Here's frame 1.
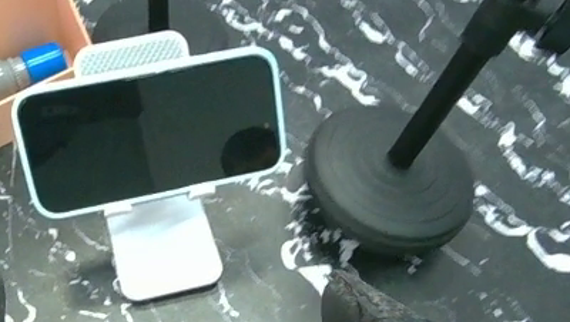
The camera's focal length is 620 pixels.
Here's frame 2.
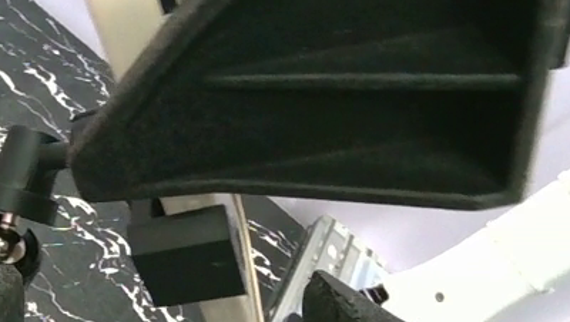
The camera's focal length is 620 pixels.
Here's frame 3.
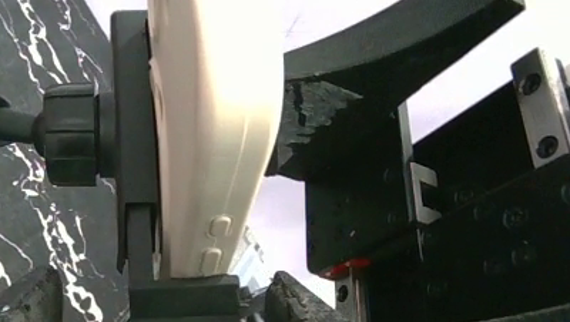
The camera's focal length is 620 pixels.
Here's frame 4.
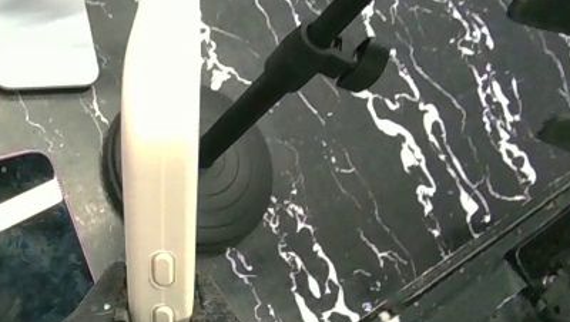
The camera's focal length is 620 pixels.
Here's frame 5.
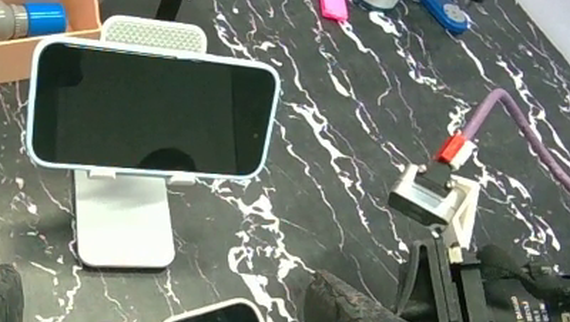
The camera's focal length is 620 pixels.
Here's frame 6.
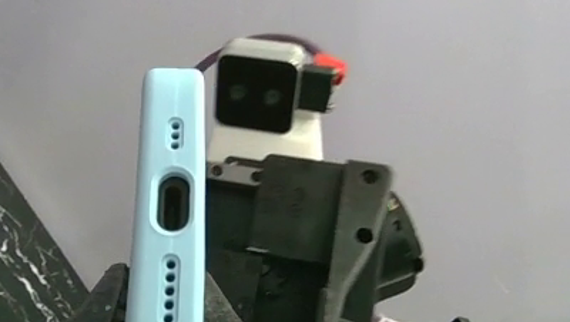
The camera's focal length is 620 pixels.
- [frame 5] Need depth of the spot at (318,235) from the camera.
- Around 48.8cm
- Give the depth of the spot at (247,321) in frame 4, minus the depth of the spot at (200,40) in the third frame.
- 28.7cm
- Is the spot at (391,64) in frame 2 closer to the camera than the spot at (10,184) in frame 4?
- Yes
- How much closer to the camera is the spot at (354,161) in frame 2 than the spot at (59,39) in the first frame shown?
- 35.6cm
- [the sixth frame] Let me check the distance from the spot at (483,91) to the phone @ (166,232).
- Around 69.8cm
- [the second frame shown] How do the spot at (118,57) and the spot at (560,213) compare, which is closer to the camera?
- The spot at (118,57)
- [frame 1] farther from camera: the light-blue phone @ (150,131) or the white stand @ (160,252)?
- The white stand
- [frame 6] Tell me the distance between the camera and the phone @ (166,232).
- Around 9.7cm
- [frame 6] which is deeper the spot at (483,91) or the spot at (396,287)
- The spot at (483,91)
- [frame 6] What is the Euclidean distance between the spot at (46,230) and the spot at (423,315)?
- Around 47.7cm
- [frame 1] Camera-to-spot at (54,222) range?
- Around 40.3cm
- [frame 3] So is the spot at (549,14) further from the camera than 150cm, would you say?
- No
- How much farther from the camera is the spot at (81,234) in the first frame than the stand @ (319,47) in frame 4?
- 12.2cm
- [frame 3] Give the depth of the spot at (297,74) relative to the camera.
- Around 19.0cm
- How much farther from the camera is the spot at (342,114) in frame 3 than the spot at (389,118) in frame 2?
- 9.0cm
